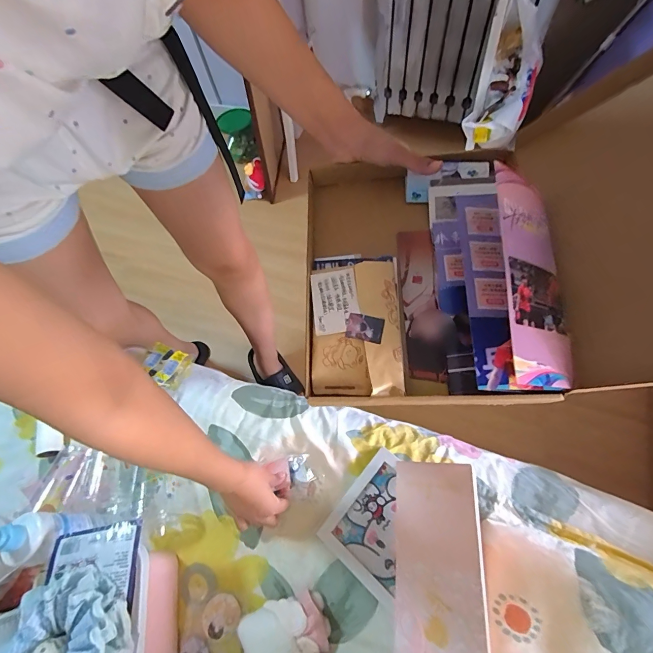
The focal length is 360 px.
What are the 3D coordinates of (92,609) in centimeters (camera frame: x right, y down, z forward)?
(-25.9, 31.3, 39.5)

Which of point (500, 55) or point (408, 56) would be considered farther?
point (408, 56)

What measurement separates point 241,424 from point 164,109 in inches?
20.32

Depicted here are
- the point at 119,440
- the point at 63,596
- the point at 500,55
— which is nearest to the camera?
the point at 119,440

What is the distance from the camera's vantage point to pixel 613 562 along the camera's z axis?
47.1 centimetres

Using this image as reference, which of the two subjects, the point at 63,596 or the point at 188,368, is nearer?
the point at 63,596

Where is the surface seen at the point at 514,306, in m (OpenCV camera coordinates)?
(0.162, -0.017, 0.307)

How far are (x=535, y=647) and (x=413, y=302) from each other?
45.3cm

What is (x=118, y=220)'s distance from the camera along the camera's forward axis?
131.1 centimetres

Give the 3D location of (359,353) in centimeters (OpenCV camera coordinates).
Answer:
(3.6, 2.9, 38.4)

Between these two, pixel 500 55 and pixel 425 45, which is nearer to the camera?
pixel 500 55

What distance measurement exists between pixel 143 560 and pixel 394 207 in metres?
0.579

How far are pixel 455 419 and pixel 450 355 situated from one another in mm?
705

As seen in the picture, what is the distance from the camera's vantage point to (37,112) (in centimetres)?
25.3

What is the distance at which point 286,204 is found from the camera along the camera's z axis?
145.5cm

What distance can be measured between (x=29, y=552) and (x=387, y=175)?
695mm

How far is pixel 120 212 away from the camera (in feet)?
4.320

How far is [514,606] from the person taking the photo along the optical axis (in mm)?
461

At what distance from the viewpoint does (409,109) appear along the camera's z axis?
1490 millimetres

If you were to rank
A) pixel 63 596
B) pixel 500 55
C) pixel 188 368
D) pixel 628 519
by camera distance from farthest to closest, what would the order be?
pixel 500 55, pixel 188 368, pixel 628 519, pixel 63 596

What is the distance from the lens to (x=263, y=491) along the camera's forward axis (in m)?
0.525

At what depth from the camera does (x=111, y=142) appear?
0.483 metres

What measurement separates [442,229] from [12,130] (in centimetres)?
40.6
